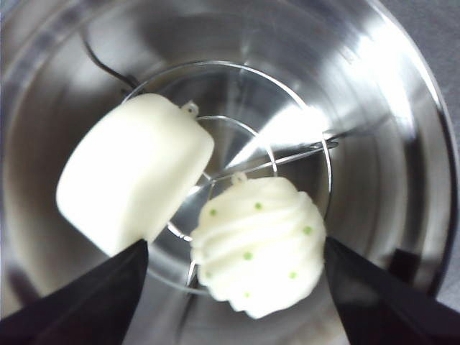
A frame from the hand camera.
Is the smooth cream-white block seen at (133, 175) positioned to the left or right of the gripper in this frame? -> left
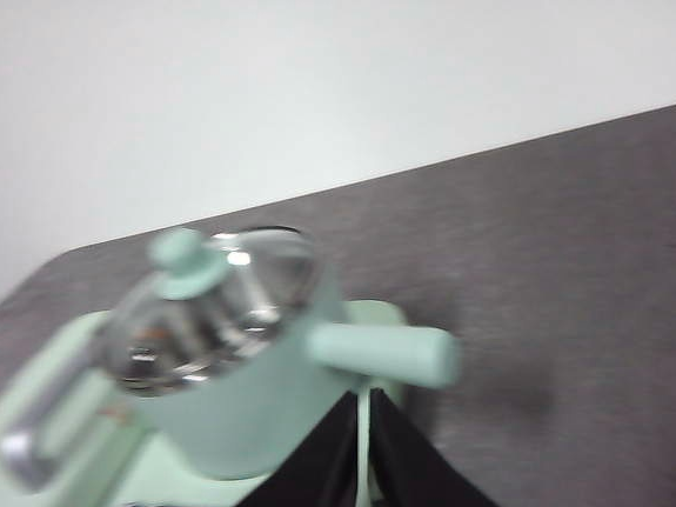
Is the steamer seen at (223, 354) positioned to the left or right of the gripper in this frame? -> left
